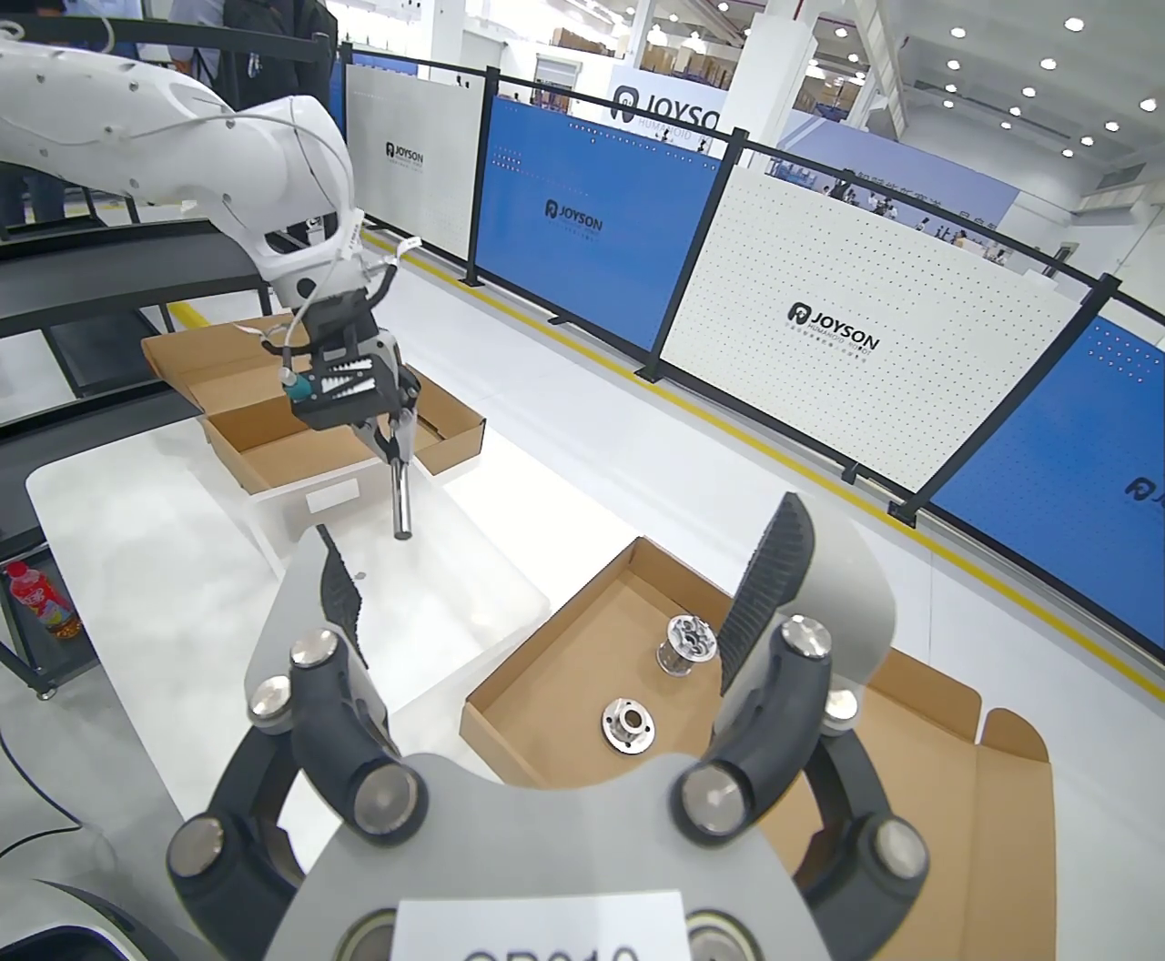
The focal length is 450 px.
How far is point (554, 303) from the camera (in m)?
2.452
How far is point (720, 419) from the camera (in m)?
2.134
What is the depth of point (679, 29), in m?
3.636
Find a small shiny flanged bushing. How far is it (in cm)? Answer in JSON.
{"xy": [689, 642], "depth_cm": 49.6}
